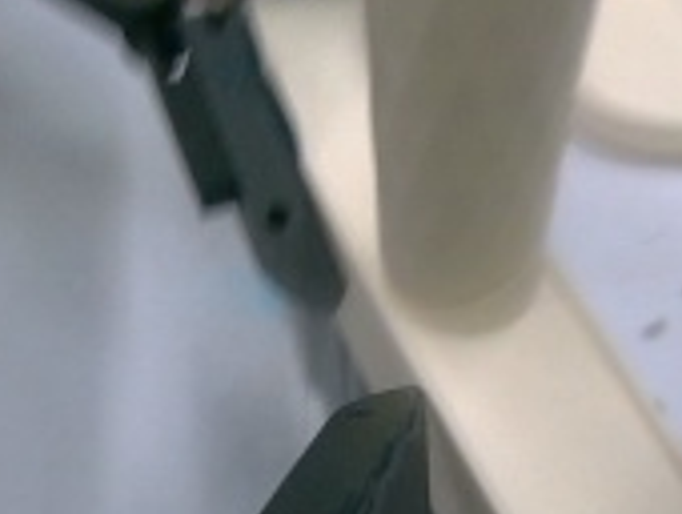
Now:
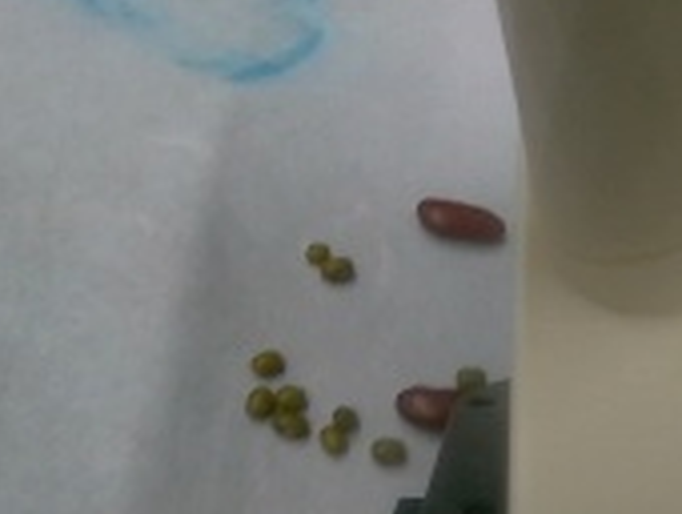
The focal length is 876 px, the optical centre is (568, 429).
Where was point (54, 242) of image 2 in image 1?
hidden
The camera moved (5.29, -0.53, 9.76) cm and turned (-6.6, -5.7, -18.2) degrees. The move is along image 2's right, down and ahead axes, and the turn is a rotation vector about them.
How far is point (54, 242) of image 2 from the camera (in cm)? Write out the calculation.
Match in image 1: hidden, so can't triangulate
Depth ~ 14.2 cm
